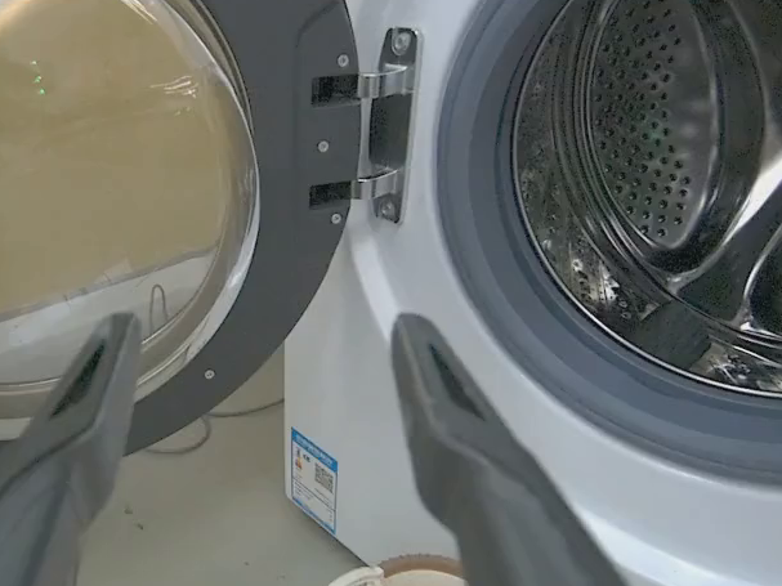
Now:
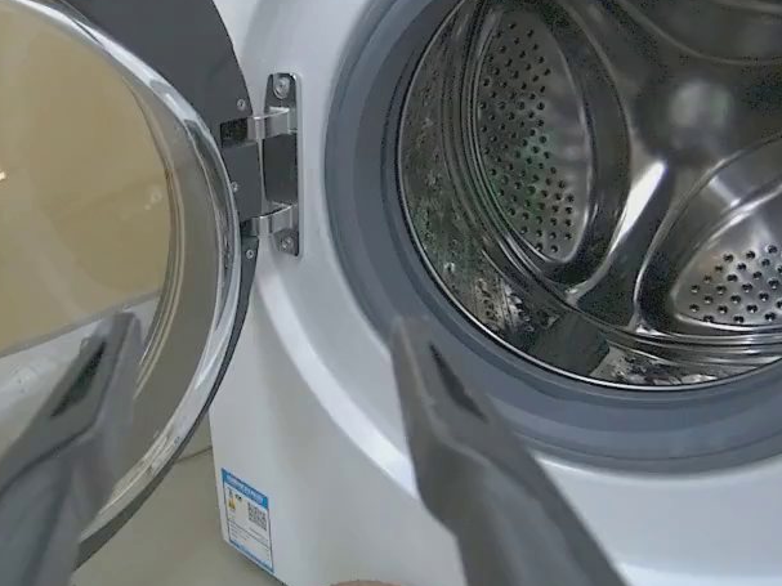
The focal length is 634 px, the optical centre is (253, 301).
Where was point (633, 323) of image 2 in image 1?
[738, 319]
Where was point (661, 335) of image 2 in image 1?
[769, 334]
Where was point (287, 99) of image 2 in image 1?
[406, 57]
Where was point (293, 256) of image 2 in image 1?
[391, 223]
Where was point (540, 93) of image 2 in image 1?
[666, 64]
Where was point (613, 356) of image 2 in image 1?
[715, 352]
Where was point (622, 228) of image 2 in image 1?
[742, 217]
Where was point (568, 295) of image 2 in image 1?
[670, 283]
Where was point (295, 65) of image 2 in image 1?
[420, 20]
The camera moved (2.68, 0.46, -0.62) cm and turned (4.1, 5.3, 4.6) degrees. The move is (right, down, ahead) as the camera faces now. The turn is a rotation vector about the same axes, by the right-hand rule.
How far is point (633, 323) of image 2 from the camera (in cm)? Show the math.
In image 1: (738, 319)
Lens distortion: too large to triangulate
Depth by eye ≈ 71.9 cm
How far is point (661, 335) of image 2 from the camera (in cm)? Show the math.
In image 1: (769, 334)
Lens distortion: too large to triangulate
Depth by eye ≈ 70.2 cm
